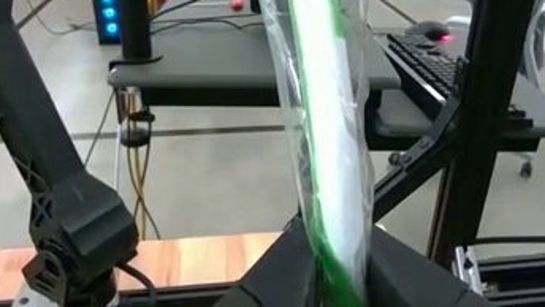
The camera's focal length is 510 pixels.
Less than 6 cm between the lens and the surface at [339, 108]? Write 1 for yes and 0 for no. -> 0
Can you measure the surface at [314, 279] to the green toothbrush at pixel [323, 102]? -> About 3.2 cm, straight-line.
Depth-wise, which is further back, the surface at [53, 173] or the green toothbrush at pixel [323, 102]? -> Probably the surface at [53, 173].
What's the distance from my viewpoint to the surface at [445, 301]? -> I'd estimate 7.0 cm.
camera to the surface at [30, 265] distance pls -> It's roughly 46.0 cm from the lens.
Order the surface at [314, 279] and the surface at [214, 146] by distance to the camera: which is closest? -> Looks like the surface at [314, 279].
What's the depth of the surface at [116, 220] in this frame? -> Maybe 45.9 cm.
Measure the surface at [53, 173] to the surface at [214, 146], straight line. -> I get 227.8 cm.
